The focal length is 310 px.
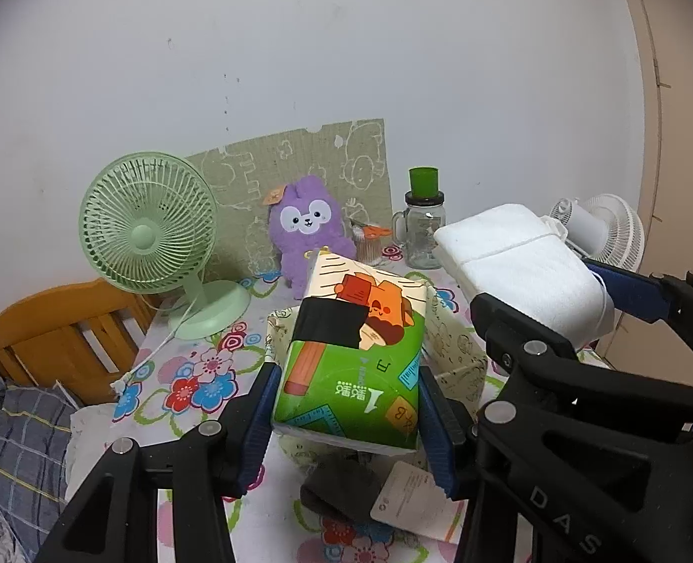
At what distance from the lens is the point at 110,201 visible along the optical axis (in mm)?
312

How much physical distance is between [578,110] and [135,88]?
1115mm

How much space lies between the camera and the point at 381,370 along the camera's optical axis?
0.331 ft

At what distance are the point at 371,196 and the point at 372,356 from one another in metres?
0.57

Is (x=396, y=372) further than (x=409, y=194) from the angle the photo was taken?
No

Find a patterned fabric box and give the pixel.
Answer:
(460, 351)

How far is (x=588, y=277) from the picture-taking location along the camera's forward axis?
0.353ft

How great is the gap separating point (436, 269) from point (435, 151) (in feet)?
0.87

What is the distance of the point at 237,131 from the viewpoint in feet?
1.67

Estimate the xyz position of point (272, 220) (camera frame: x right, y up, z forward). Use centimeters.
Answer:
(-13.4, 11.2, 54.3)

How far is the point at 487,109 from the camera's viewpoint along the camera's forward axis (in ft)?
1.89

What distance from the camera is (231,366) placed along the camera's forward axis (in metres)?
0.42

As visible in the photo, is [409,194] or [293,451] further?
[409,194]

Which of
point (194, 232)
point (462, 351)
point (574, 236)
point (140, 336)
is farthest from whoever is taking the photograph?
point (140, 336)

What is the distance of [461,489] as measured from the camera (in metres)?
0.06

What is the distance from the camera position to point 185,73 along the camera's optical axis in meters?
0.42

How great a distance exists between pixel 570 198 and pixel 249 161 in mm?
897

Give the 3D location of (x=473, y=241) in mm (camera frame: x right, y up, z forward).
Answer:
(62, 20, 141)
